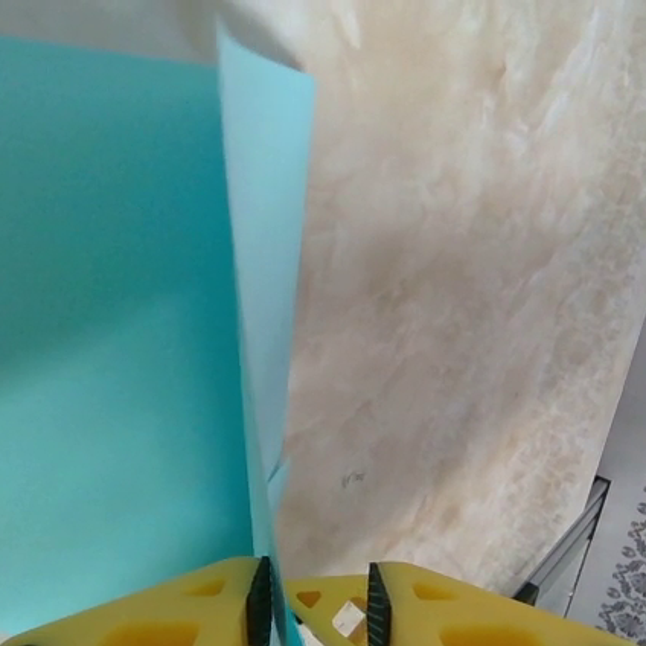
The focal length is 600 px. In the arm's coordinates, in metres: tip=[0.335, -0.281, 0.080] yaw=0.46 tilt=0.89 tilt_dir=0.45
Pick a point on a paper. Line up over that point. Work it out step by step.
Paper: pixel (52, 305)
Going straight down, the gripper lands at: (92, 444)
Error right in the image ~ -0.003 m
Error up in the image ~ 0.033 m
Image right, in the arm's axes = (cos(yaw), sin(yaw)) = (cos(0.46), sin(0.46)) = (0.896, 0.444)
Image up, in the arm's axes = (-sin(yaw), cos(yaw)) = (-0.444, 0.896)
Move = error right * image right + error up * image up = -0.003 * (0.896, 0.444) + 0.033 * (-0.444, 0.896) = (-0.017, 0.028) m
New position = tip + move = (0.335, -0.281) + (-0.017, 0.028) = (0.318, -0.253) m
Distance to move = sqrt((-0.017)**2 + 0.028**2) = 0.033 m
Lined up before moving (within 0.02 m)? 0.033 >= 0.02, so no
